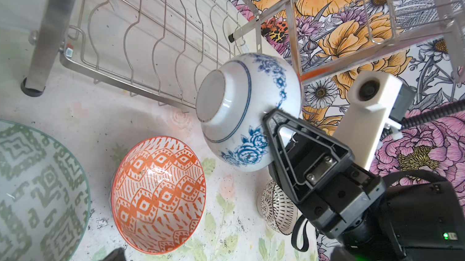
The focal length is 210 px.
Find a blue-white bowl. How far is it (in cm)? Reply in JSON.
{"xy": [254, 85], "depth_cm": 17.3}
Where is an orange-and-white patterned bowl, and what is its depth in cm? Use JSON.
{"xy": [160, 183], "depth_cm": 27.5}
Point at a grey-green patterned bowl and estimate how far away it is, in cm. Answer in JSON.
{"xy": [16, 202], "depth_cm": 17.1}
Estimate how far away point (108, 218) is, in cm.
23.1
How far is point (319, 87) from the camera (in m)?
0.847
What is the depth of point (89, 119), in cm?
23.3
